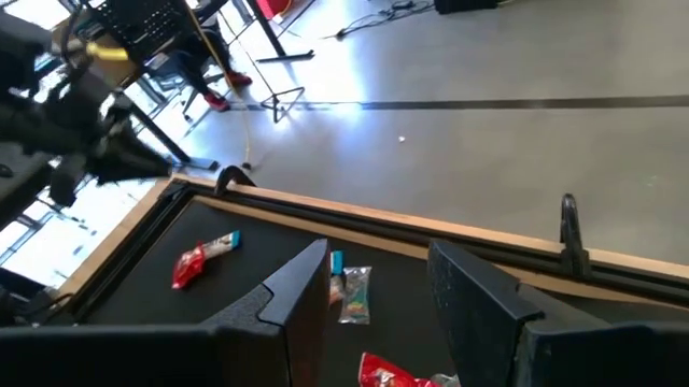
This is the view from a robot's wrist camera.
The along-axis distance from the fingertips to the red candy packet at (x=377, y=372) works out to 177 millimeters.
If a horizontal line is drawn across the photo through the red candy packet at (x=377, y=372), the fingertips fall above it.
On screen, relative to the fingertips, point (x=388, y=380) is lower.
